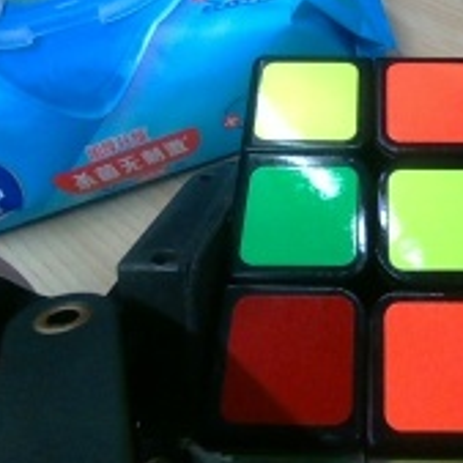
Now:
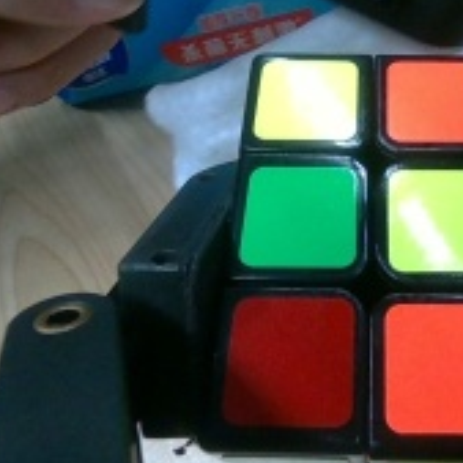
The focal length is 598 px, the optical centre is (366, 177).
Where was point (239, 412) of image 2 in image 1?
on the gripper
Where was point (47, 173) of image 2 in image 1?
out of view
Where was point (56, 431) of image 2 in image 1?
on the gripper
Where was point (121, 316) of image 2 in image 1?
on the gripper
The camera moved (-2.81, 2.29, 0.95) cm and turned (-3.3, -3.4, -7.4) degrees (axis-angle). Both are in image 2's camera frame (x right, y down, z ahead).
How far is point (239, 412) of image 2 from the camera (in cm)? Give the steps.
Same point in image 1: it moves with the camera, so can't triangulate
Depth by eye ~ 7.0 cm
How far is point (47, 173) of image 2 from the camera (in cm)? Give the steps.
Same point in image 1: out of view, so can't triangulate
Depth by eye ~ 23.9 cm
